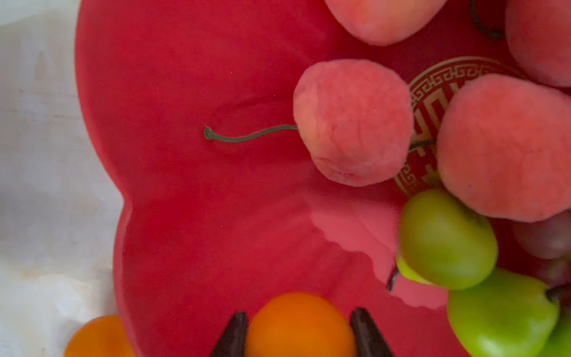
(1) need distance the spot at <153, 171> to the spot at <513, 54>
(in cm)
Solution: Around 12.1 centimeters, point to point.
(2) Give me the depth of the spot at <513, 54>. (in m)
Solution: I'd say 0.092 meters.
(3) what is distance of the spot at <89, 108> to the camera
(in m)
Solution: Maybe 0.095 meters.
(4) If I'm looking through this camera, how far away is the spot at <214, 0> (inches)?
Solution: The depth is 3.9 inches.
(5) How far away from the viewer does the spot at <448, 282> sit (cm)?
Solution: It's 10.4 centimeters away.
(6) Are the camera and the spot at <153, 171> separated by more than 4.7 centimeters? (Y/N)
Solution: Y
